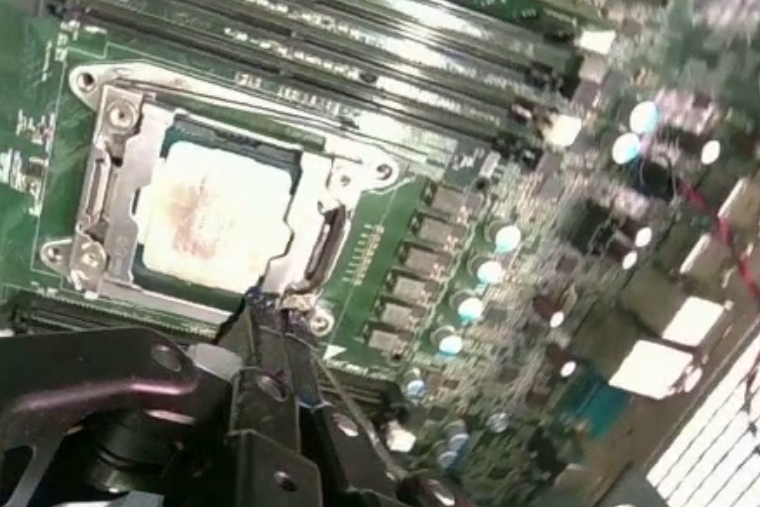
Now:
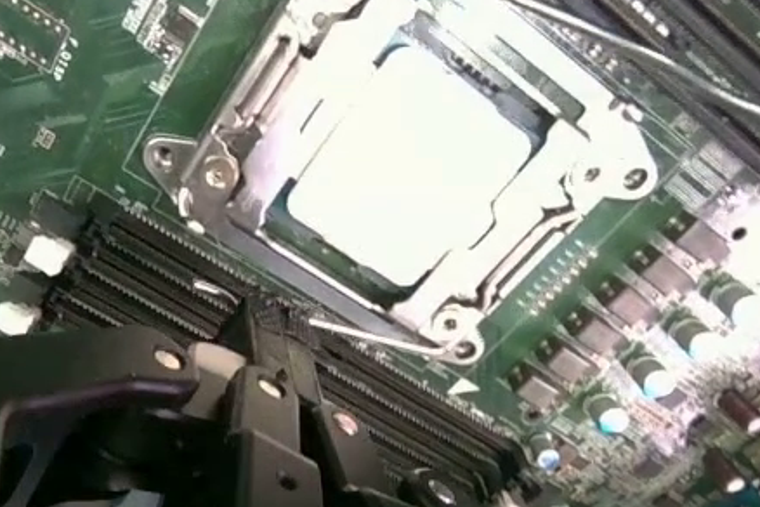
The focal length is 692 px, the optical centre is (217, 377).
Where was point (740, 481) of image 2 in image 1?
[571, 364]
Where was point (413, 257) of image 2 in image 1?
[246, 273]
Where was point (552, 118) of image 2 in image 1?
[300, 153]
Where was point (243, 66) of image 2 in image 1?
[83, 183]
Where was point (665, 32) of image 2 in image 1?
[355, 75]
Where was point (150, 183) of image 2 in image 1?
[52, 273]
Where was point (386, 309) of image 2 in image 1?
hidden
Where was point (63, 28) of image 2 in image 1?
out of view
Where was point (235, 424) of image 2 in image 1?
on the gripper
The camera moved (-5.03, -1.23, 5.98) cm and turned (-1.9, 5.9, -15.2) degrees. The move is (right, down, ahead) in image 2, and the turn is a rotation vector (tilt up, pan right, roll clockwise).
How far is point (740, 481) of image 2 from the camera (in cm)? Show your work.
Same point in image 1: (571, 364)
Lens distortion: too large to triangulate
Depth by eye ~ 19.1 cm
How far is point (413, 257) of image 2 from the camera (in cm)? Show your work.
Same point in image 1: (246, 273)
Lens distortion: small
With the camera's turn undone = (246, 273) rotated by (1.9, -5.9, 15.2) degrees = (205, 252)
Disparity in x = 205 - 413 = -208 px
Pixels from centre = 205 - 217 = -12 px
Depth = (focal length * move right - pixels from centre * move ahead) / disparity = (692 * (-5.03) - (-12) * 5.98) / (-208) = (-3480.76 - (-71.76)) / (-208) = -3409 / (-208) = 16.4 cm
